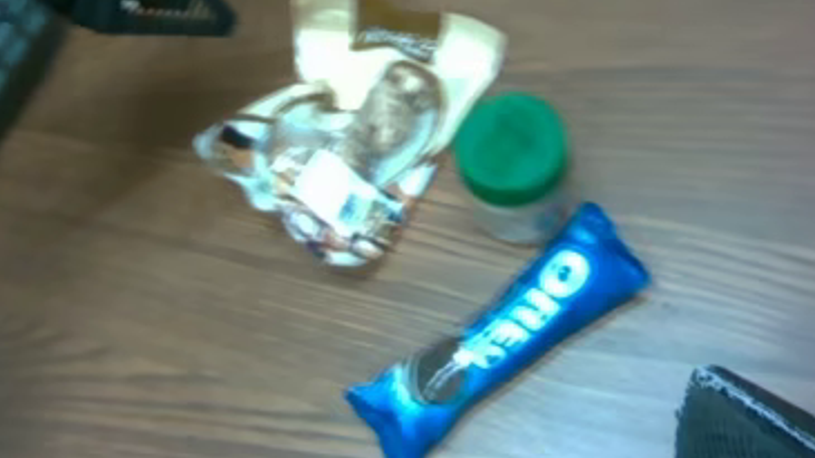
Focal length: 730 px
L/R offset to the blue cookie packet @ [586, 275]: 5.8 inches right
the blue cookie packet @ [586, 275] z distance from camera: 16.2 inches
